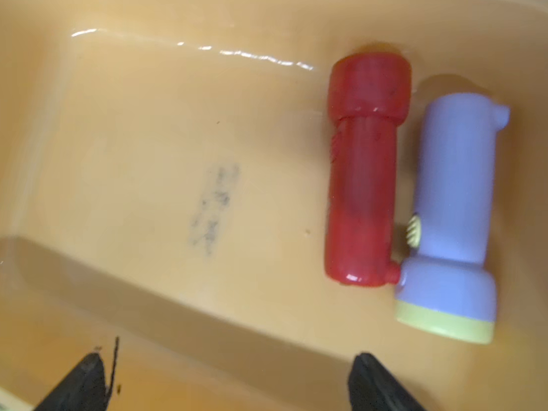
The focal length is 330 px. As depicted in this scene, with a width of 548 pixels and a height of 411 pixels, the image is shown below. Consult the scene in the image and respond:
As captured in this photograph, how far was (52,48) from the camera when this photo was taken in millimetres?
239

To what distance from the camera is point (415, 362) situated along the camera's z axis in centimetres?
22.0

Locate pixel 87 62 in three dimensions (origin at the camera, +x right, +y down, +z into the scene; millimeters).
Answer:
(-154, -110, 251)

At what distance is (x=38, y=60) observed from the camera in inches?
9.15

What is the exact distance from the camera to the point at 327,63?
0.745ft

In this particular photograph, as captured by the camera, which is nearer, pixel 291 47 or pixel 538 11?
pixel 538 11

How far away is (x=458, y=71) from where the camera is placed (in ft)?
0.688

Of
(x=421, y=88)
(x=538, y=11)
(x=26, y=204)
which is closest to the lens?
(x=538, y=11)

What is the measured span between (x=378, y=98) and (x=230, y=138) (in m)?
0.100

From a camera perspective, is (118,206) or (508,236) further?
(118,206)

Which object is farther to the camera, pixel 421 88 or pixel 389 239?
pixel 421 88

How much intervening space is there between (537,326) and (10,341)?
0.293 meters

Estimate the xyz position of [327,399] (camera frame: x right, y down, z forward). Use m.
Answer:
(0.031, 0.112, 0.221)

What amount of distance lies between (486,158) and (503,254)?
4.9cm

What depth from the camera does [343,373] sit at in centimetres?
22.1

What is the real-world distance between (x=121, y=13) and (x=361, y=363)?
0.852 feet

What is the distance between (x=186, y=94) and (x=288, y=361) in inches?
7.36

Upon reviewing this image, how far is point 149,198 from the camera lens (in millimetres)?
239

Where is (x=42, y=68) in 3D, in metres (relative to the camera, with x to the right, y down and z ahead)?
(-0.185, -0.102, 0.239)

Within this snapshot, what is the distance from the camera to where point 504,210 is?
205mm

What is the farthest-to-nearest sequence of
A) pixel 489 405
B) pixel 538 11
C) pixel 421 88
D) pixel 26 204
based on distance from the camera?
1. pixel 26 204
2. pixel 421 88
3. pixel 489 405
4. pixel 538 11

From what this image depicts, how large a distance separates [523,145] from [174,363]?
24.4cm

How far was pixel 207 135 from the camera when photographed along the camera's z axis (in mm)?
238
